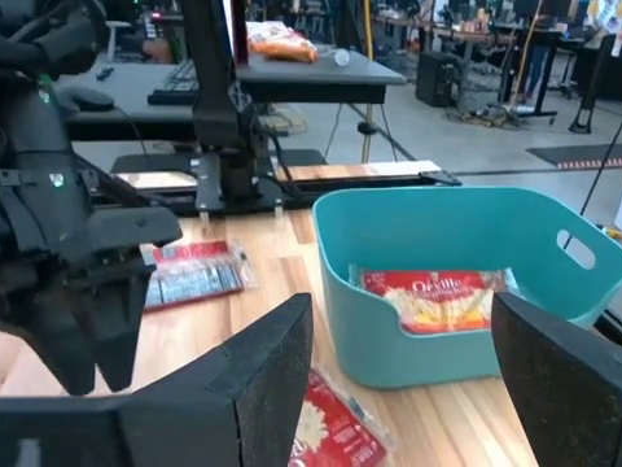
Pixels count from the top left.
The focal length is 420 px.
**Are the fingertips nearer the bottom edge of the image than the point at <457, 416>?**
No.

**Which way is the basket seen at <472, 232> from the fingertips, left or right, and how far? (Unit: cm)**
Right: 11.6 cm.

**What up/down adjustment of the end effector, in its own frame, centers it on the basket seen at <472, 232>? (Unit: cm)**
Down: 11.9 cm.

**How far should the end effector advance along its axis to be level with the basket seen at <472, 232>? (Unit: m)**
0.380 m.

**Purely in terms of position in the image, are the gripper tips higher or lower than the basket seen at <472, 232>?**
Lower.

